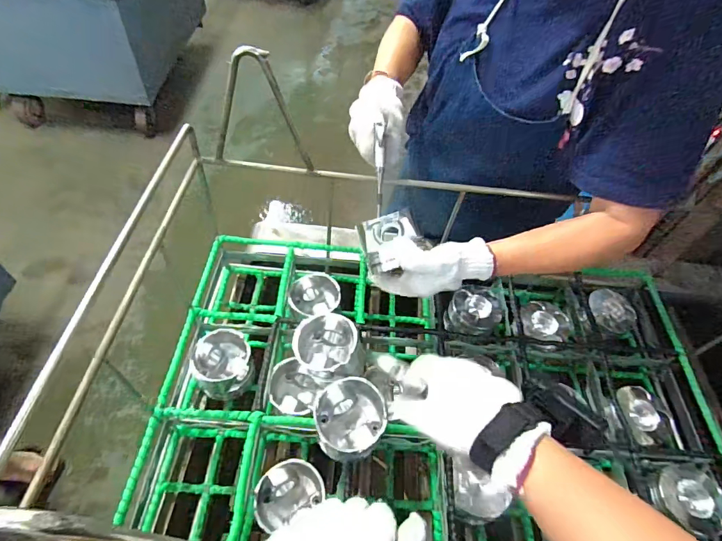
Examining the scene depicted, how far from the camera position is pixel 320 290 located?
2.461 feet

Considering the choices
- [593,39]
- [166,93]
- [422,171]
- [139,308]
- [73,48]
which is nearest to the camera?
[593,39]

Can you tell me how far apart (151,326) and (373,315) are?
102.8 centimetres

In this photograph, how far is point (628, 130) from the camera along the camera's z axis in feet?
1.67

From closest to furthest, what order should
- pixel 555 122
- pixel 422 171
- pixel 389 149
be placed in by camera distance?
pixel 555 122 → pixel 389 149 → pixel 422 171

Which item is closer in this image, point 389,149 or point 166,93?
point 389,149

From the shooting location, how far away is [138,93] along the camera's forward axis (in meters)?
1.92

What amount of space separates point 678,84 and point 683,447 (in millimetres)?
557

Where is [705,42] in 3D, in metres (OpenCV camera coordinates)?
(0.352, -0.233, 0.424)

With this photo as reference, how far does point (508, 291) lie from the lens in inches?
28.78

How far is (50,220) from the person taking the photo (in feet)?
7.30

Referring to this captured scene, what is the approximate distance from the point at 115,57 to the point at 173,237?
93.6cm

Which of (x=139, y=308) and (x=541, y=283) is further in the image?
(x=139, y=308)

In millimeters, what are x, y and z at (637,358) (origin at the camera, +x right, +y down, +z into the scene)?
(506, 161, 761)

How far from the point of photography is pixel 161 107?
2.08 metres

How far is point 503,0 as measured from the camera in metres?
0.56

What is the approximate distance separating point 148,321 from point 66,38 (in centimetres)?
128.1

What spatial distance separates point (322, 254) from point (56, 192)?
2078 mm

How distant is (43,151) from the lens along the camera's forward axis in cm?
210.8

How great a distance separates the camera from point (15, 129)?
2045mm

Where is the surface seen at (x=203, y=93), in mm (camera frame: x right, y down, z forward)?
(-863, -968, 2272)

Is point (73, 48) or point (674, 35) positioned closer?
point (674, 35)

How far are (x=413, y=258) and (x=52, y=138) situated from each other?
2.33 m
